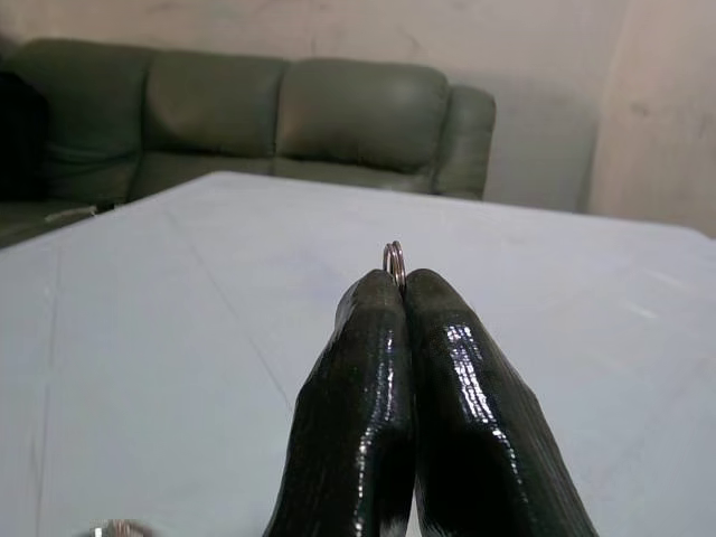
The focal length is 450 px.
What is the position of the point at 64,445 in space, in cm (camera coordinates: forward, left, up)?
(19.8, 12.9, -8.0)

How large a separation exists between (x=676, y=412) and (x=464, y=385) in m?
0.27

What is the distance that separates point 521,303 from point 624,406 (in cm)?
12.8

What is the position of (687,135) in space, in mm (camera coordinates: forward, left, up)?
(956, -688, 267)

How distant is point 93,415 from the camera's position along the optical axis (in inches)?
8.51

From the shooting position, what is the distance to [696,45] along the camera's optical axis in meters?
0.98

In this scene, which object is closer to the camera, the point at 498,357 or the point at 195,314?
the point at 498,357

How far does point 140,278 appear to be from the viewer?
0.36m

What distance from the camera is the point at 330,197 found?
81.8 cm

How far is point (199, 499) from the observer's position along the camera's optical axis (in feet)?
0.58

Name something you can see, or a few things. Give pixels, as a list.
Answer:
- key ring [394,257]

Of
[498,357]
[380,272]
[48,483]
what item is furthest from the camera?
[48,483]

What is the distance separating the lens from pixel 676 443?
232 millimetres

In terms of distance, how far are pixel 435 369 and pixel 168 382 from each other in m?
0.22

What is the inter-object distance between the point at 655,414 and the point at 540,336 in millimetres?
87

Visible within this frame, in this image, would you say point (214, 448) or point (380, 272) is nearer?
point (380, 272)

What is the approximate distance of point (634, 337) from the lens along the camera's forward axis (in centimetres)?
34.0

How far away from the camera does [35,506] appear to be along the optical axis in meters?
0.17
